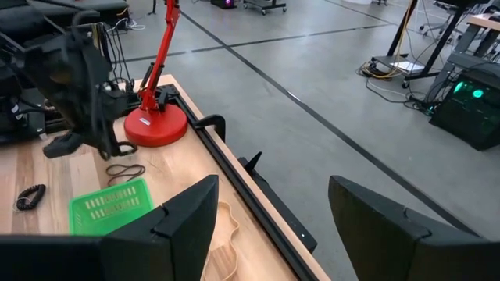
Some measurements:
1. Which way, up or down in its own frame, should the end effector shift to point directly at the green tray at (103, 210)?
Down.
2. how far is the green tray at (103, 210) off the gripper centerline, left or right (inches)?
10.2 in left.
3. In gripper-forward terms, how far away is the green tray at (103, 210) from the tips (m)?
0.261 m.
